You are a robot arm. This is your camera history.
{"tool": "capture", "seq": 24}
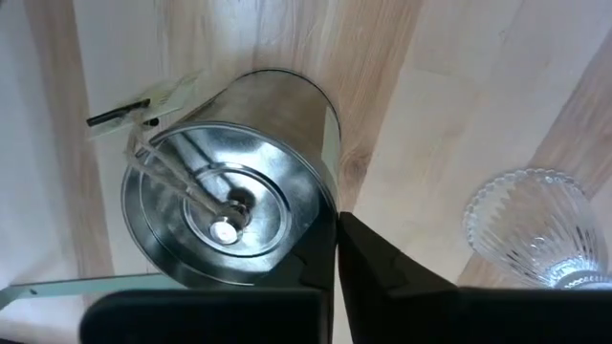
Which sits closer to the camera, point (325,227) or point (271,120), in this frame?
point (325,227)
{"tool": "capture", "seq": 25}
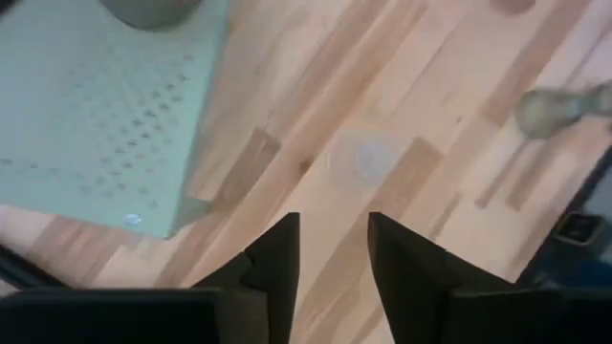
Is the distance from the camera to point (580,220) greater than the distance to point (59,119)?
Yes.
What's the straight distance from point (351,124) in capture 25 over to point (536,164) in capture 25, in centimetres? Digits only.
28.9
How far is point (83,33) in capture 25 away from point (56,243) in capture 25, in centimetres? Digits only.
25.5
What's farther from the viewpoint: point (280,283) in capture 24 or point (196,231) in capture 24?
point (196,231) in capture 24
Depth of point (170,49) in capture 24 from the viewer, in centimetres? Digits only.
18.2
